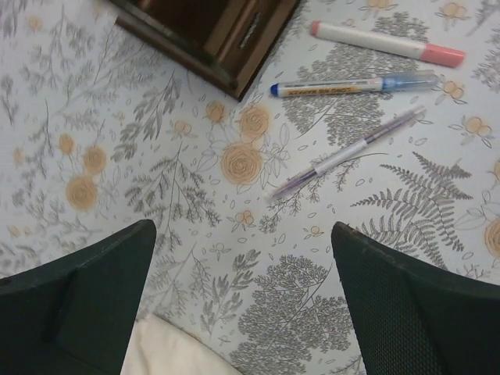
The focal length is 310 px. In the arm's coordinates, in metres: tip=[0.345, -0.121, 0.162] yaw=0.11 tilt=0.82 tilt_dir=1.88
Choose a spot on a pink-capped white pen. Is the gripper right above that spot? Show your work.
Pink-capped white pen: pixel (427, 52)
Going straight down, the gripper lands at: (274, 198)
Offset right in the picture ≈ 0.123 m
Offset up in the picture ≈ 0.122 m
Picture right, in the arm's axes = (cos(yaw), sin(yaw)) = (cos(0.11), sin(0.11)) = (0.994, 0.110)
Picture up, in the arm's axes = (-sin(yaw), cos(yaw)) = (-0.110, 0.994)
Move = offset right * picture right + offset up * picture up = 0.123 * (0.994, 0.110) + 0.122 * (-0.110, 0.994) = (0.109, 0.135) m
New position = tip + move = (0.345, -0.121) + (0.109, 0.135) = (0.454, 0.014) m
Distance to move = sqrt(0.109^2 + 0.135^2) = 0.174 m
Lined up (within 0.02 m)? 0.174 >= 0.02, so no
